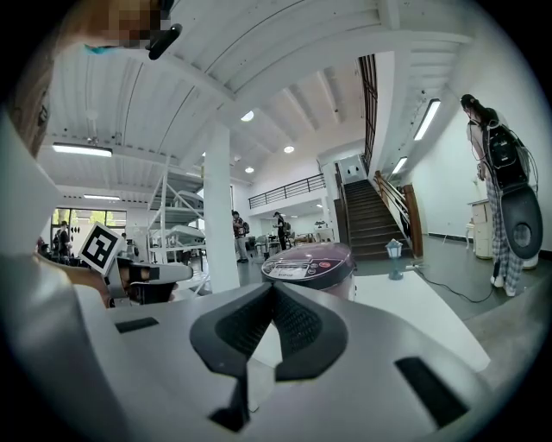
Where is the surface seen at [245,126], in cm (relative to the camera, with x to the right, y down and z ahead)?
(-147.5, -452.7, 551.5)

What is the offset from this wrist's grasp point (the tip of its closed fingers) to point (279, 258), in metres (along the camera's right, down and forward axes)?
(0.019, 0.057, 0.247)

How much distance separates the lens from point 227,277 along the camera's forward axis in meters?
1.324

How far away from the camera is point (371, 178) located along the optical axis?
456.1cm

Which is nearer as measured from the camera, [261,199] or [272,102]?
[272,102]

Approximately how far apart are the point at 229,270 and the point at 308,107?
7276 millimetres

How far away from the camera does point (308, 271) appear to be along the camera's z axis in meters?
0.257

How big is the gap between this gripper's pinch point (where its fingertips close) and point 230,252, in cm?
142.4

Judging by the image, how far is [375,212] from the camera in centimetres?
318.3

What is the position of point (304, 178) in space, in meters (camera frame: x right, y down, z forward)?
(1.689, -2.353, 7.235)

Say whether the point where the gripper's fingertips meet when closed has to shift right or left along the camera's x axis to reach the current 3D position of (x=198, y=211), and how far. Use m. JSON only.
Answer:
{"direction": "left", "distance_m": 0.906}

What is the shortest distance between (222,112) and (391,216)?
4.216 metres

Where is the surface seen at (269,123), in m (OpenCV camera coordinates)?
(-0.304, -4.785, 5.707)

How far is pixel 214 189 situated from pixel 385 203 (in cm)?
439.5

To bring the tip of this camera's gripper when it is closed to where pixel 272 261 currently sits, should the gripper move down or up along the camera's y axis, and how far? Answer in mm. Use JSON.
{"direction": "down", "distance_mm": 65}

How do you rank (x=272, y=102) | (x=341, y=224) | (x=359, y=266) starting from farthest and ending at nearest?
(x=272, y=102), (x=341, y=224), (x=359, y=266)

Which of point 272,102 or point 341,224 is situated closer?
point 341,224

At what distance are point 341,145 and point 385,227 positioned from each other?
5434 mm

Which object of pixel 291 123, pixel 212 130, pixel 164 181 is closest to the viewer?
pixel 164 181

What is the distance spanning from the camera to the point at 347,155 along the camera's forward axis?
6.743m

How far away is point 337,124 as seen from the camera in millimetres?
5945

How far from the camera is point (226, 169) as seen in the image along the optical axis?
59.88 inches

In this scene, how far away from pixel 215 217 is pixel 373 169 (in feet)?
16.346

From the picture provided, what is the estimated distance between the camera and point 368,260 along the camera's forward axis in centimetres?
221.0

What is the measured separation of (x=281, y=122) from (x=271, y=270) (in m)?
7.434

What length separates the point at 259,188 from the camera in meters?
8.801
